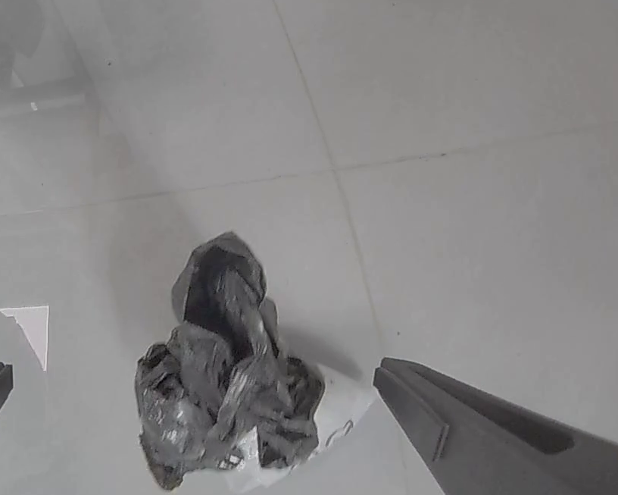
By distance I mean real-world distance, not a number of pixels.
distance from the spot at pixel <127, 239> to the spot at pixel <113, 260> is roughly 2 cm
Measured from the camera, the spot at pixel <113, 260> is 29 cm away.
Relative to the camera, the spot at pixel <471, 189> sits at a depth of 36 cm.
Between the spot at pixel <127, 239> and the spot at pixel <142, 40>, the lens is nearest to the spot at pixel <127, 239>.
